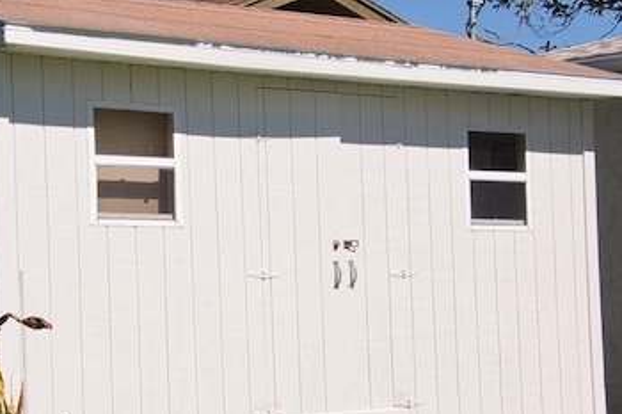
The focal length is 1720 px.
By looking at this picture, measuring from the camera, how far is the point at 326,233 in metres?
10.2

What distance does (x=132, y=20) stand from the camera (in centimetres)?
944

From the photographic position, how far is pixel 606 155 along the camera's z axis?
13152 millimetres

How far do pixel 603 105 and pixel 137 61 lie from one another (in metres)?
5.19

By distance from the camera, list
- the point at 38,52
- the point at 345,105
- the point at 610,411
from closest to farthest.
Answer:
the point at 38,52 → the point at 345,105 → the point at 610,411

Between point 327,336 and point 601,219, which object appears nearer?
point 327,336

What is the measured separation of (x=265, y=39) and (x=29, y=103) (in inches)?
66.4

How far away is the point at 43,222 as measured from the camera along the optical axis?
8.80 metres

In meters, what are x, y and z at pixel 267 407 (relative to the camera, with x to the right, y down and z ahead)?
(-0.25, 1.14, 9.74)

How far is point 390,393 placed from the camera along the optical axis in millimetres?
10400

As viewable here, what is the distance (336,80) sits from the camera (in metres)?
10.3

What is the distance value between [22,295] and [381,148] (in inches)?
108

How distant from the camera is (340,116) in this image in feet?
33.7

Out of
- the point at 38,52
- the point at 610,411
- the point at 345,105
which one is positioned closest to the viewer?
the point at 38,52

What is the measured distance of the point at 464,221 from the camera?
1092cm

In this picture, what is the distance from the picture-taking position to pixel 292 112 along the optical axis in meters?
10.0

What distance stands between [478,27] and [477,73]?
15830 millimetres

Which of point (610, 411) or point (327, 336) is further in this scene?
point (610, 411)

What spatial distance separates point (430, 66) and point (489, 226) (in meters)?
1.20

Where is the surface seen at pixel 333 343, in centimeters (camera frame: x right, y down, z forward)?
(13, 80, 1012)

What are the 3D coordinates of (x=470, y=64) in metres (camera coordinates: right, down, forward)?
(0.99, -0.88, 10.82)

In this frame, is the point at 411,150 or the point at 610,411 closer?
the point at 411,150

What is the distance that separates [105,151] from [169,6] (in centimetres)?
219
